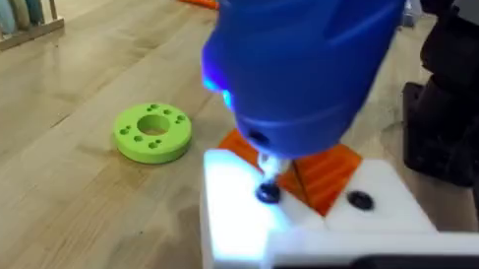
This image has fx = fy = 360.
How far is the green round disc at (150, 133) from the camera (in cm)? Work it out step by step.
Actual span ~ 8.6 cm
Opposite edges: (113, 133), (191, 133)
Span in the image = 191 - 113 = 78 px
Distance = focal length * actual span / span in the image = 360 * 8.6 / 78 = 39.7 cm
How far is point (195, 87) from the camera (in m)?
0.512
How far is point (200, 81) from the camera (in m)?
0.528
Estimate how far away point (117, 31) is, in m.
0.642
